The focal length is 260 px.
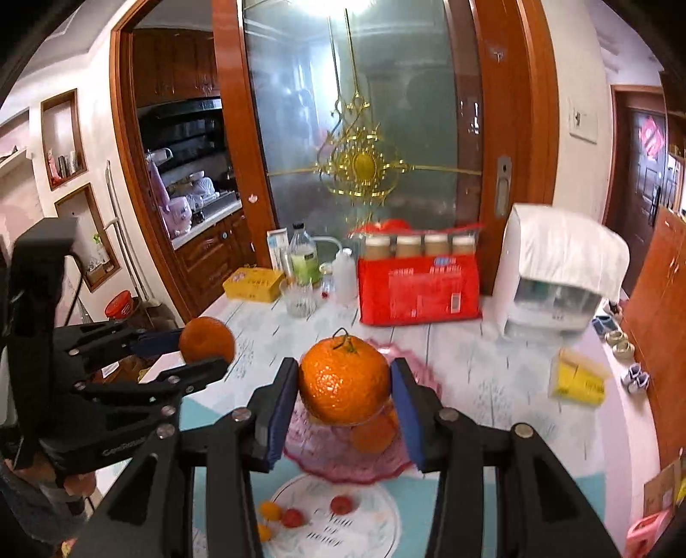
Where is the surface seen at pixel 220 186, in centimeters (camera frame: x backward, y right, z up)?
(-182.5, -100.1, 88.5)

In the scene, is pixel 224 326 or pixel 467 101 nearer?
pixel 224 326

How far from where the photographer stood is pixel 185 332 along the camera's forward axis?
16.7cm

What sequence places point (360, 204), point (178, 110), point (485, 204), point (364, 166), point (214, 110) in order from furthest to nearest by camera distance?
1. point (214, 110)
2. point (178, 110)
3. point (360, 204)
4. point (364, 166)
5. point (485, 204)

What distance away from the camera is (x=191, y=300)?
1369mm

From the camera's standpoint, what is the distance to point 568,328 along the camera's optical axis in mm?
417

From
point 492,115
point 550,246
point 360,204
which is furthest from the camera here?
point 360,204

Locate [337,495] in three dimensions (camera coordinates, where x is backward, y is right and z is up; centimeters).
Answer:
(-31.7, -1.0, -30.8)

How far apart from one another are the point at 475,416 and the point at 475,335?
21.1 cm

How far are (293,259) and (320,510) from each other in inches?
23.65

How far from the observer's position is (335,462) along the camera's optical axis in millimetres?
336

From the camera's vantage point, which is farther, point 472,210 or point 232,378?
point 472,210

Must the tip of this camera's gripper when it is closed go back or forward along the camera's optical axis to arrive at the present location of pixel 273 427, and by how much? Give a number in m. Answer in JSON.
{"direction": "back", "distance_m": 0.055}

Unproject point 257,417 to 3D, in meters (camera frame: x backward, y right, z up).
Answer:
(-0.077, -0.029, -0.041)

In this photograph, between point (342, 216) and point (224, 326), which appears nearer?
point (224, 326)

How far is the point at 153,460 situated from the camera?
50 millimetres

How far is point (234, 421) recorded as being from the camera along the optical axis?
0.072m

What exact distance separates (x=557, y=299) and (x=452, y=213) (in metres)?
0.349

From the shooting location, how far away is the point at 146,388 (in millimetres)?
105

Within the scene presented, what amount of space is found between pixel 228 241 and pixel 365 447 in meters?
1.707

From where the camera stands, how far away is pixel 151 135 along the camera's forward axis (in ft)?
4.066

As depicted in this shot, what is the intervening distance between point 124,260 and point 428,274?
5.339ft

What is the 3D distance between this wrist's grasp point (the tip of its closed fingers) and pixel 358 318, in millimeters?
521

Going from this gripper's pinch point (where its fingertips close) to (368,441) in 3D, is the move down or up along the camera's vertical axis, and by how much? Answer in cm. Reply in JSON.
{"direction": "down", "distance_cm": 17.8}

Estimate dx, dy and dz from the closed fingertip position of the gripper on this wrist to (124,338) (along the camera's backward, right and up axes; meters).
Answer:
(-0.011, -0.162, 0.005)

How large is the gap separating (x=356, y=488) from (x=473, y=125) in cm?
76.2

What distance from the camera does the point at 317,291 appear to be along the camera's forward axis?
75.3cm
